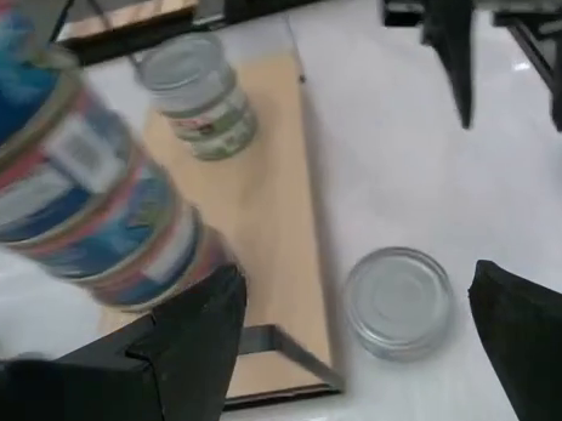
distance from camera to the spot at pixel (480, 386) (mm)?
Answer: About 294 mm.
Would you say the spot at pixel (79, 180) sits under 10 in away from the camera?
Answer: Yes.
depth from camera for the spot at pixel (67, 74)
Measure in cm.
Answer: About 17 cm.
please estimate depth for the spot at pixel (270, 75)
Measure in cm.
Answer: About 52 cm.
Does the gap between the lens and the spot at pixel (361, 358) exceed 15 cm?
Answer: Yes.
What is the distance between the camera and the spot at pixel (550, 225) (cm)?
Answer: About 35 cm.
